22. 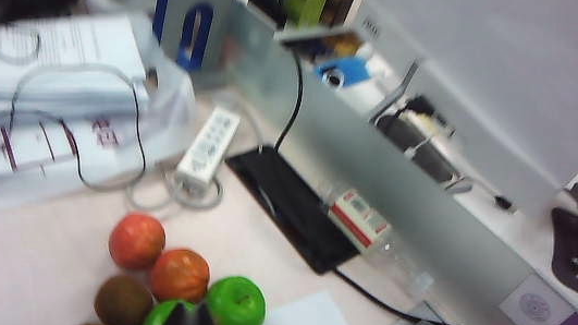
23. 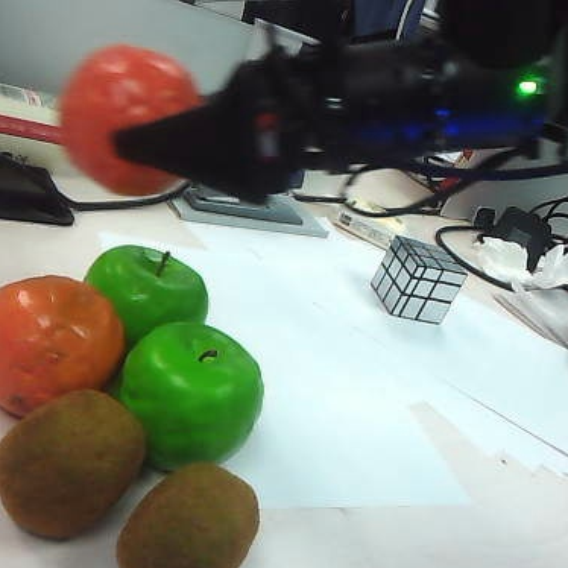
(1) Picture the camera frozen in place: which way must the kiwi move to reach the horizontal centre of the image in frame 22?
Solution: right
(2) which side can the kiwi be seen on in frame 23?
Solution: left
